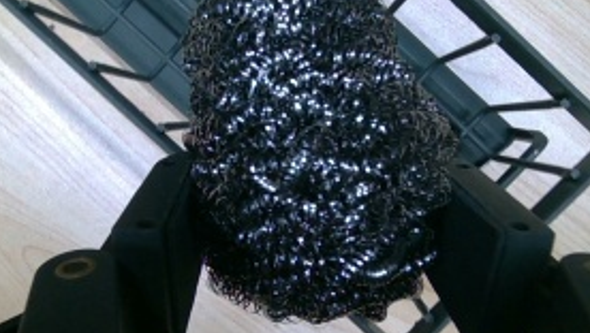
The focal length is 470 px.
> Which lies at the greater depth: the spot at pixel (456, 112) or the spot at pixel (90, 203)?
spot at pixel (90, 203)
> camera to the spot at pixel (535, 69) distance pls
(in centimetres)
13.4
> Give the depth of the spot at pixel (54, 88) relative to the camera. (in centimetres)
23.2
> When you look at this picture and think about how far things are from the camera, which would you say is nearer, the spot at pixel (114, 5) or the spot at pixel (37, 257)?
spot at pixel (114, 5)
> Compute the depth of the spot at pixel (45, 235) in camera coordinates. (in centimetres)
24.1
